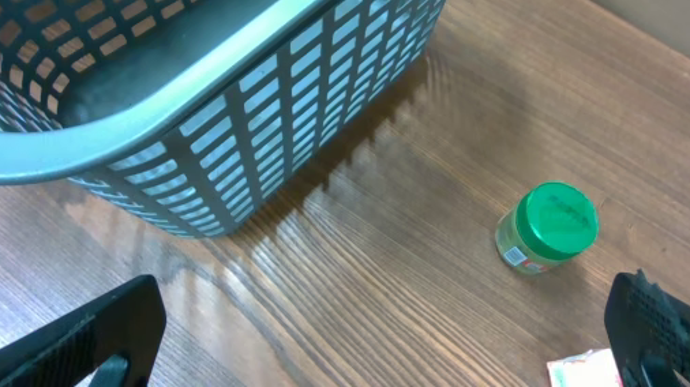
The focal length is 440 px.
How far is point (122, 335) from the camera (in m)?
0.081
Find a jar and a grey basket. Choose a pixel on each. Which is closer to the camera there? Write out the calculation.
Jar: pixel (547, 229), depth ≈ 37.4 cm
Grey basket: pixel (184, 27), depth ≈ 50.6 cm
Compare the depths: 37.4 < 50.6
Closer: jar
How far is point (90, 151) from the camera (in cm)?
15.6
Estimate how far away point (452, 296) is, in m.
0.420
